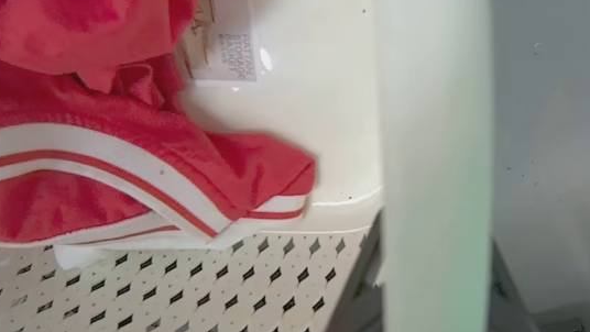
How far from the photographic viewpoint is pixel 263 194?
0.848 feet

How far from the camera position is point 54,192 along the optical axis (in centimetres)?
24.7

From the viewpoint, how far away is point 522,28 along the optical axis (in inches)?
16.31

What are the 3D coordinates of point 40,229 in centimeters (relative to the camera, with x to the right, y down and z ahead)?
(-10.2, 2.6, 24.8)

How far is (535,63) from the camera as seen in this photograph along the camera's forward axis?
0.42 m

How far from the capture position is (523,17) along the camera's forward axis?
41.1 cm

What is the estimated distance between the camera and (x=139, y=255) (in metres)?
0.26

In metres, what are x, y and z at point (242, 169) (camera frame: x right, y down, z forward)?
(-0.023, 0.002, 0.259)

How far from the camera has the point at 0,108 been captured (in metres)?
0.23

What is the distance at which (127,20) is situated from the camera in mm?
214

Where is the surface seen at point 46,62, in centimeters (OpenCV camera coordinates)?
(-8.6, -3.7, 21.7)

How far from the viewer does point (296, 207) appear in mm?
261

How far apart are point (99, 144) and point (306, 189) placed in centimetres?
8.6
